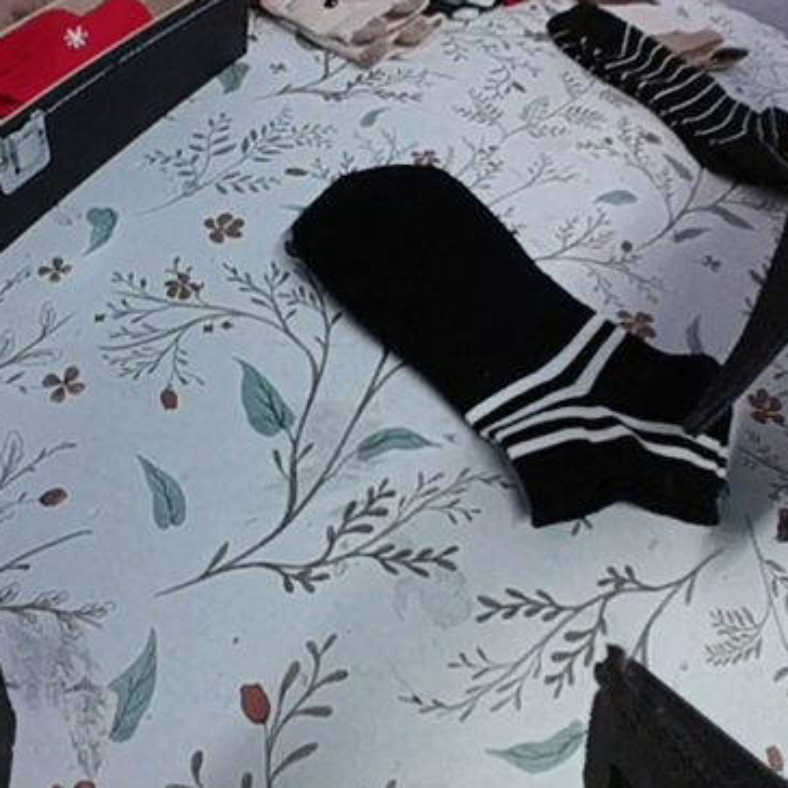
Question: alignment move for the striped sock located at column 680, row 85?
A) right by 0.24 m, down by 0.06 m
B) left by 0.24 m, down by 0.06 m
C) left by 0.24 m, up by 0.06 m
D) right by 0.24 m, up by 0.06 m
Answer: D) right by 0.24 m, up by 0.06 m

Question: Determine how far the end effector tips are from the socks located at column 496, row 334.
A) 0.18 m
B) 0.06 m
C) 0.11 m
D) 0.31 m
Answer: A) 0.18 m

Question: The striped sock located at column 680, row 85: how far in front of the fingers, along the direction the hand points?
A) 0.63 m
B) 0.36 m
Answer: B) 0.36 m

